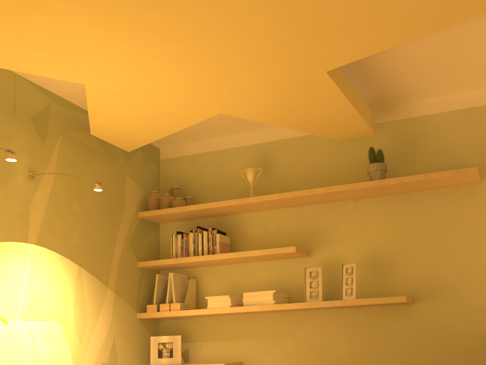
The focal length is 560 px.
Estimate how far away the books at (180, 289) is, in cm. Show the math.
Opposite edges: (179, 274), (180, 310)
True size ≈ 28.4 cm
Size in pixels = √((180 − 179)² + (310 − 274)²) = 36 px
Depth = focal length × true size / size in pixels = 560 × 28.4 / 36 = 441.8 cm
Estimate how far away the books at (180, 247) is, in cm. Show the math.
Opposite edges: (180, 234), (180, 257)
True size ≈ 18.2 cm
Size in pixels = 257 − 234 = 23 px
Depth = focal length × true size / size in pixels = 560 × 18.2 / 23 = 443.1 cm
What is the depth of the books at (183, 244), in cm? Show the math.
Opposite edges: (182, 232), (182, 257)
True size ≈ 19.8 cm
Size in pixels = 257 − 232 = 25 px
Depth = focal length × true size / size in pixels = 560 × 19.8 / 25 = 443.5 cm
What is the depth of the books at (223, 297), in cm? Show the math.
Opposite edges: (205, 298), (242, 296)
True size ≈ 28.0 cm
Size in pixels = √((242 − 205)² + (298 − 296)²) = 37 px
Depth = focal length × true size / size in pixels = 560 × 28.0 / 37 = 423.8 cm
